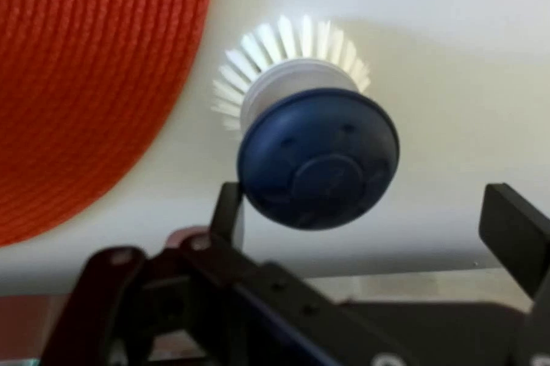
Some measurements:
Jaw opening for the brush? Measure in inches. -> about 1.8 in
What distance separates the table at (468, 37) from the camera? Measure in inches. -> about 8.4 in
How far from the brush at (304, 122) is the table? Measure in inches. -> about 4.6 in
